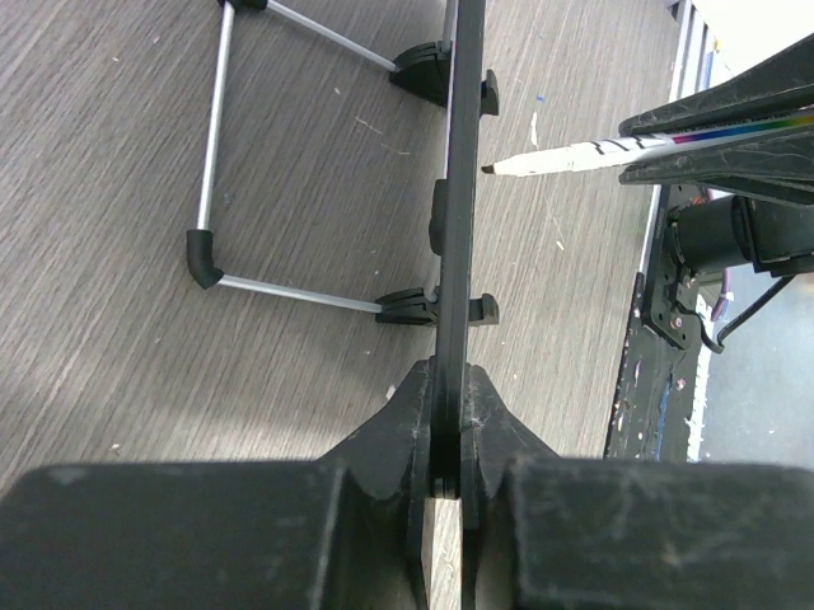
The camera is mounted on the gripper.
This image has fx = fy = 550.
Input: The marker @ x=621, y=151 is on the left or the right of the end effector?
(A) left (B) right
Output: B
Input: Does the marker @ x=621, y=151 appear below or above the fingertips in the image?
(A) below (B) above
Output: B
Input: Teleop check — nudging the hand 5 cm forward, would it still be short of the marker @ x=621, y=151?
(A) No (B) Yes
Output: B
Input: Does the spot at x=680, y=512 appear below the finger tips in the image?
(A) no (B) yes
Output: B
